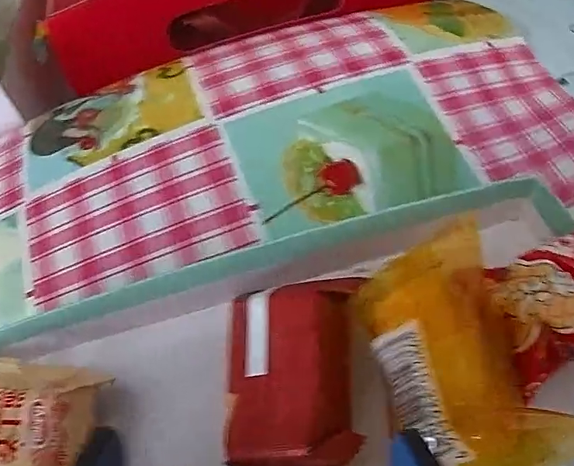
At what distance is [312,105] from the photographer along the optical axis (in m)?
0.267

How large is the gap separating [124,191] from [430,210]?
0.527 feet

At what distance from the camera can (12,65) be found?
12.63 inches

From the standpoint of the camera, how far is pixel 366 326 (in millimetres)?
165

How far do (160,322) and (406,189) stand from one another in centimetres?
13.8

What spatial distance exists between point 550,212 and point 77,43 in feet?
1.160

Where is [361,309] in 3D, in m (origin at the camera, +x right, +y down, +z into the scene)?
(0.027, 0.027, 0.169)

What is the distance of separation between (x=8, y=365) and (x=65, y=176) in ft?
0.416

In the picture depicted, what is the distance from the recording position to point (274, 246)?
195 mm

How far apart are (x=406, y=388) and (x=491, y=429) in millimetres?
30

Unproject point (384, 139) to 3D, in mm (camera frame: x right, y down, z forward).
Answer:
(53, -52, 255)

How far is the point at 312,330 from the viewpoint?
16.1 cm

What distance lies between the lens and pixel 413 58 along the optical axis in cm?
27.9

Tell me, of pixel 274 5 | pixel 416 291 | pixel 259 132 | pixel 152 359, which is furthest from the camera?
pixel 274 5

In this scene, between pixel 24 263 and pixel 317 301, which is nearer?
pixel 317 301

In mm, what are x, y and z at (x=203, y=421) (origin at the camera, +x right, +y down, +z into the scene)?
(-34, 76, 181)

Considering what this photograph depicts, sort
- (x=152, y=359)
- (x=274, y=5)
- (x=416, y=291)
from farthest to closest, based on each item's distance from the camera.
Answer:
(x=274, y=5)
(x=152, y=359)
(x=416, y=291)

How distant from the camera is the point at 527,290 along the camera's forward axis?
15.1 cm

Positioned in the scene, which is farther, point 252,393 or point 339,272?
point 339,272

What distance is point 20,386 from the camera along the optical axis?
0.163 m

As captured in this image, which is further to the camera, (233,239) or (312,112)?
(312,112)

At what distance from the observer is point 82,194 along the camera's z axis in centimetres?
25.5

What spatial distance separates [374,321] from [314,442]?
46 millimetres
